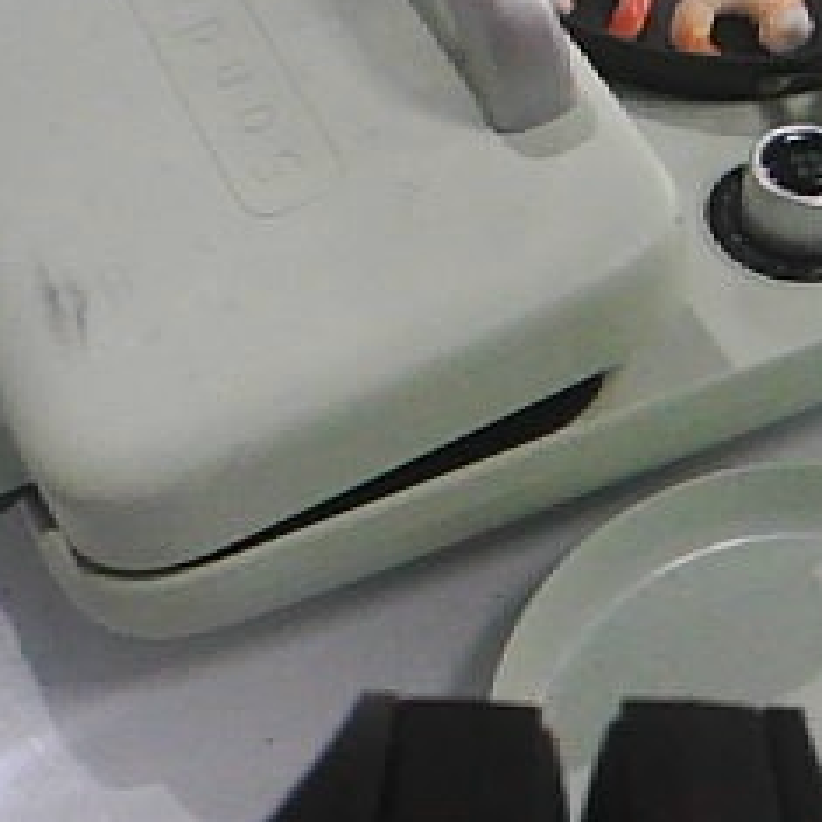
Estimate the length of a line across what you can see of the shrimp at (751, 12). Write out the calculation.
Real size ≈ 4.1 cm
Endpoints: (672, 15), (805, 10)
Size in pixels = √((805 - 672)² + (15 - 10)²) = 133 px
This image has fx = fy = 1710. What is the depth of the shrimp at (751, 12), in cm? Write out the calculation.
Depth = focal length × real size / size in pixels = 1710 × 4.1 / 133 = 52.7 cm
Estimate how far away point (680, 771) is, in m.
0.106
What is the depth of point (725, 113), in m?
0.510
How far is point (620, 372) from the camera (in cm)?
44.6
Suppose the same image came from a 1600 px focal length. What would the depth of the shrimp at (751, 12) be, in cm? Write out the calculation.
Depth = focal length × real size / size in pixels = 1600 × 4.1 / 133 = 49.3 cm
